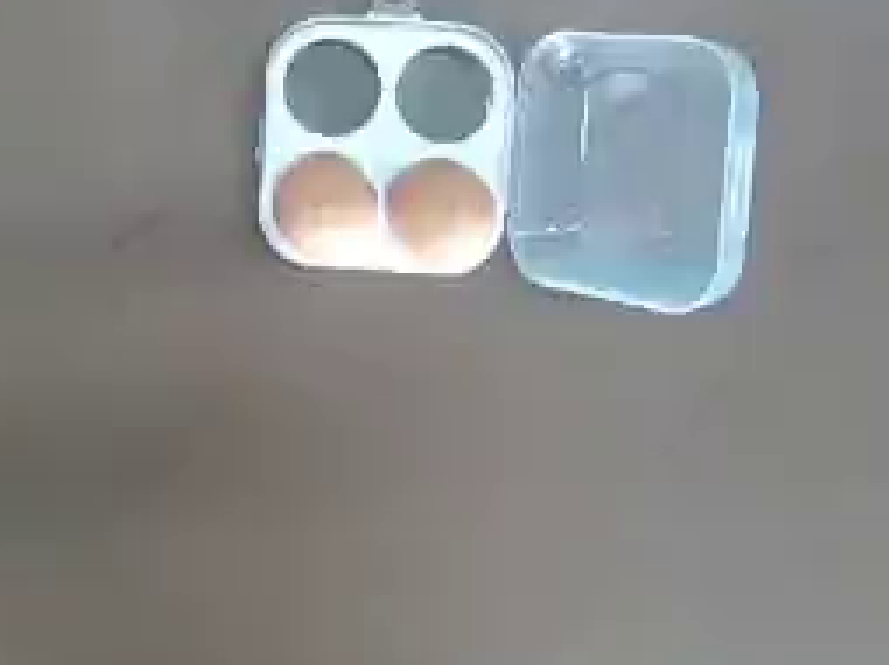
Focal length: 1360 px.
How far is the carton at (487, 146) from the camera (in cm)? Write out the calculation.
Real size ≈ 19.5 cm
Edges: (259, 117), (749, 180)
Size in pixels = √((749 − 259)² + (180 − 117)²) = 494 px
Depth = focal length × real size / size in pixels = 1360 × 19.5 / 494 = 53.7 cm
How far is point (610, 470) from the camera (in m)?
0.591
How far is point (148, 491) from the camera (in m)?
0.594
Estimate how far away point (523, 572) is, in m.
0.595
